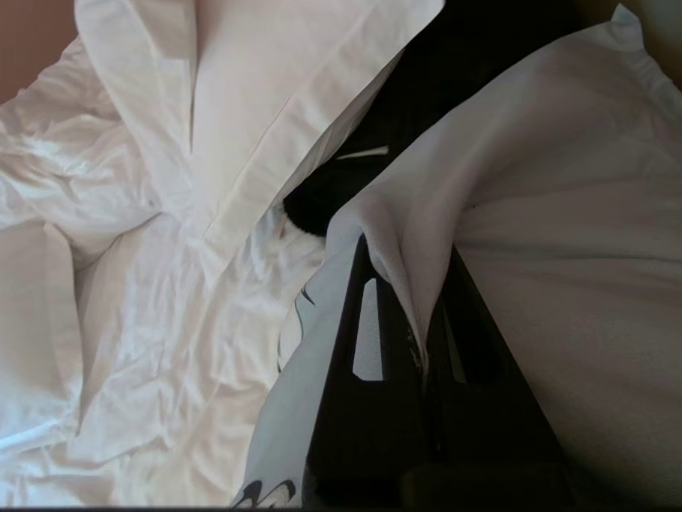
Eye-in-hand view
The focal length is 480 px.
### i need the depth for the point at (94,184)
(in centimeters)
Approx. 89.5 centimeters

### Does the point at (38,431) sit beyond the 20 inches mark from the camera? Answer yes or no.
Yes

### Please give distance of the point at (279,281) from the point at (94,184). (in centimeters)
Approx. 45.4 centimeters

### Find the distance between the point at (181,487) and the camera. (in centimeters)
Approx. 61.0 centimeters

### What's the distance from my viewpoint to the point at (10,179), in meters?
Approx. 0.995 meters

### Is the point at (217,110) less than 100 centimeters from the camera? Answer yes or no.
Yes

